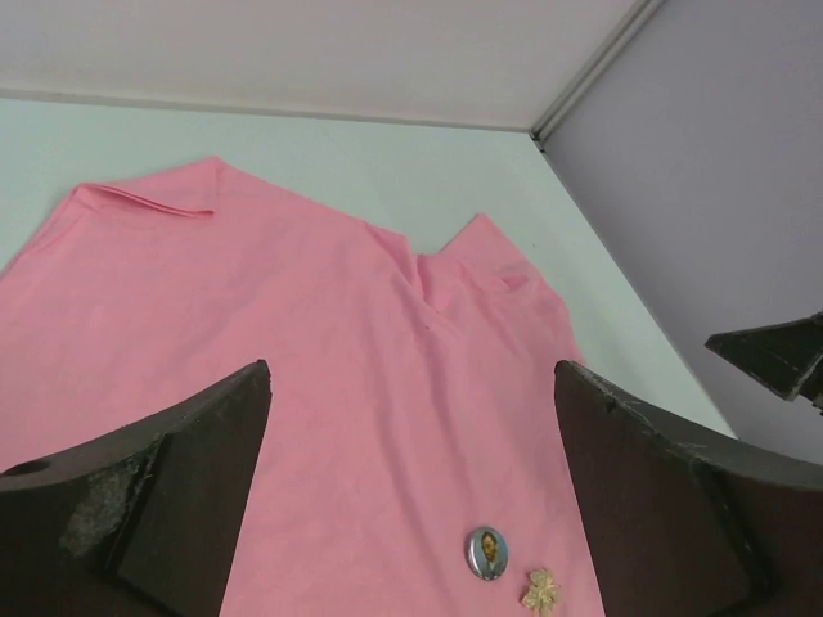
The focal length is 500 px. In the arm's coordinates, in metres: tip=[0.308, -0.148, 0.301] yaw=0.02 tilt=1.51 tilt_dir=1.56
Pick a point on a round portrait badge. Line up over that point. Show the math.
Round portrait badge: at (486, 545)
Going straight down, the gripper lands at: (233, 547)
Gap right in the picture ≈ 0.218 m
Gap up in the picture ≈ 0.020 m
Picture right, in the arm's axes = (cos(yaw), sin(yaw)) = (cos(0.02), sin(0.02)) = (1.000, 0.020)
Picture up, in the arm's axes = (-sin(yaw), cos(yaw)) = (-0.020, 1.000)
Move = gap right × picture right + gap up × picture up = 0.218 × (1.000, 0.020) + 0.020 × (-0.020, 1.000) = (0.218, 0.024) m
Target = tip + move = (0.308, -0.148) + (0.218, 0.024) = (0.526, -0.124) m
Length of the move = √(0.218² + 0.024²) = 0.219 m
Lined up to begin with (within 0.02 m)? 0.219 ≥ 0.02, so no
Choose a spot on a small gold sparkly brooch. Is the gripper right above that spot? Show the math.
Small gold sparkly brooch: at (542, 597)
Going straight down, the gripper lands at: (233, 547)
Gap right in the picture ≈ 0.277 m
Gap up in the picture ≈ -0.019 m
Picture right, in the arm's axes = (cos(yaw), sin(yaw)) = (cos(0.02), sin(0.02)) = (1.000, 0.020)
Picture up, in the arm's axes = (-sin(yaw), cos(yaw)) = (-0.020, 1.000)
Move = gap right × picture right + gap up × picture up = 0.277 × (1.000, 0.020) + (-0.019) × (-0.020, 1.000) = (0.277, -0.013) m
Target = tip + move = (0.308, -0.148) + (0.277, -0.013) = (0.585, -0.161) m
Length of the move = √(0.277² + (-0.013)²) = 0.277 m
Lined up (within 0.02 m)? 0.277 ≥ 0.02, so no
